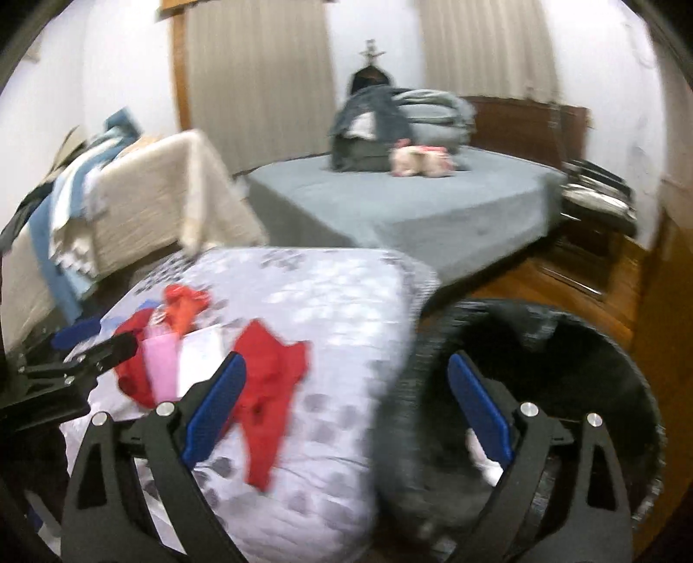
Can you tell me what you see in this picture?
You see a bedroom with a bed piled with folded bedding, a table with a patterned cover holding red cloth and a few small items, a black-lined bin, and gripper arms in front.
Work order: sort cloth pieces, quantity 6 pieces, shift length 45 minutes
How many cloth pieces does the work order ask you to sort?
The work order asks for 6 pieces.
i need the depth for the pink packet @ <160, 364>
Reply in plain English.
Along the camera's viewing axis, the pink packet @ <160, 364> is 22.7 cm out.
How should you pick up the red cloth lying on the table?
Pinch a raised fold of the cloth gently and lift it slowly so the table cover doesn't come up with it.
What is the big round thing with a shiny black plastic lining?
A lined trash bin
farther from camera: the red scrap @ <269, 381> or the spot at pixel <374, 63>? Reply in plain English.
Of the red scrap @ <269, 381> and the spot at pixel <374, 63>, the camera is farther from the spot at pixel <374, 63>.
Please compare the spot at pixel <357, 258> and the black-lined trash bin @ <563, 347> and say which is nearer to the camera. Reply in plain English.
For the spot at pixel <357, 258> versus the black-lined trash bin @ <563, 347>, closer to the camera is the black-lined trash bin @ <563, 347>.
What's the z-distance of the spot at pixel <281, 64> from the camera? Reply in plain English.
The image puts the spot at pixel <281, 64> at a depth of 184.4 cm.
